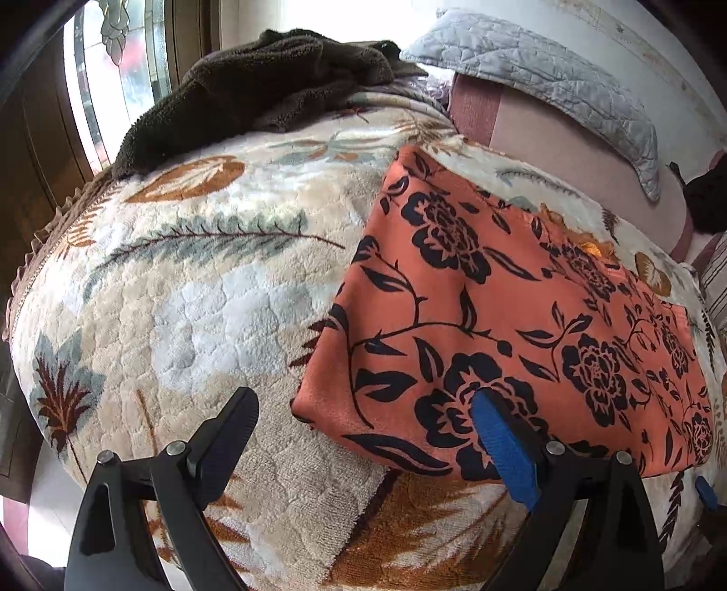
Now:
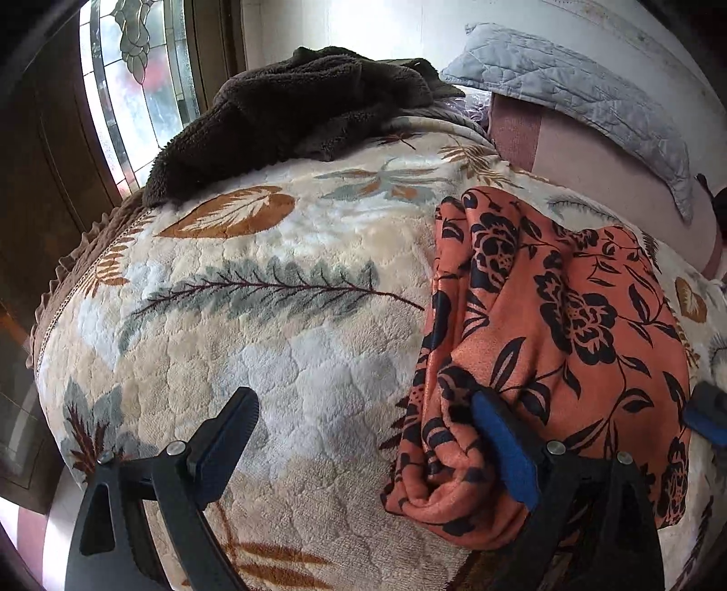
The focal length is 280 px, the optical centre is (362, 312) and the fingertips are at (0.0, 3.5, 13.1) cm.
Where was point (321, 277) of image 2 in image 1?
[256, 226]
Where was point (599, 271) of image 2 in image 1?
[532, 233]
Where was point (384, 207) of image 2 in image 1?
[322, 168]
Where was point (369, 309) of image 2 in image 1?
[293, 249]
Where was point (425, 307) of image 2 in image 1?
[346, 246]
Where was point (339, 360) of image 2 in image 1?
[261, 290]
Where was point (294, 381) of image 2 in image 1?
[221, 309]
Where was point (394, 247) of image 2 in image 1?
[324, 198]
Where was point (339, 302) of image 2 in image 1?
[268, 244]
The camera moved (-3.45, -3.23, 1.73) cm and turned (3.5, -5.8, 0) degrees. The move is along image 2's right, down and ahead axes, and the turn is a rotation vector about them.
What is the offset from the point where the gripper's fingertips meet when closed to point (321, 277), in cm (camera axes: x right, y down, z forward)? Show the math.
Same point in image 1: (256, 226)
Lens distortion: too large to triangulate
Depth by eye ≈ 20.9 cm
Right of the camera = (x - centre x) · depth / focal length = (321 - 362) · 20.9 / 280 = -3.1 cm
Down from the camera = (y - centre y) · depth / focal length = (277 - 312) · 20.9 / 280 = -2.6 cm
From the fingertips = (right, down, depth) - fingertips = (-3.1, -2.6, 20.9) - (0.0, 3.5, 13.1) = (-3.1, -6.1, 7.8) cm
Between the fingers? no
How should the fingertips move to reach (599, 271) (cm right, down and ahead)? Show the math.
Same point in image 1: (532, 233)
Lens distortion: too large to triangulate
Depth by eye ≈ 16.3 cm
Right of the camera ≈ 19.2 cm
Down from the camera ≈ -3.4 cm
From the fingertips = (right, down, depth) - fingertips = (19.2, -3.4, 16.3) - (0.0, 3.5, 13.1) = (19.2, -6.9, 3.2) cm
Between the fingers? no
